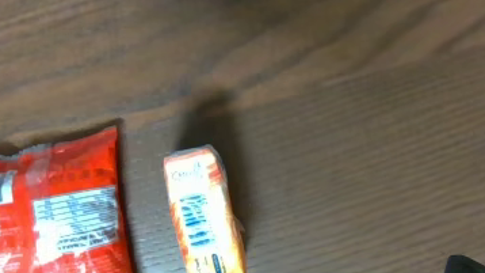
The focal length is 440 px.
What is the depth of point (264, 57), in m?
0.26
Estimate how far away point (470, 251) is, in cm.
25.5
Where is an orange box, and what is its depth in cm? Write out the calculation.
Position in the image: (202, 213)
Edge pixels: (177, 234), (235, 219)
Size in the image = √((235 - 177)² + (234 - 219)²) = 60 px
Real size ≈ 2.8 cm
Distance from the camera = focal length × real size / size in the image = 440 × 2.8 / 60 = 20.5 cm
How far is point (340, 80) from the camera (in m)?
0.26
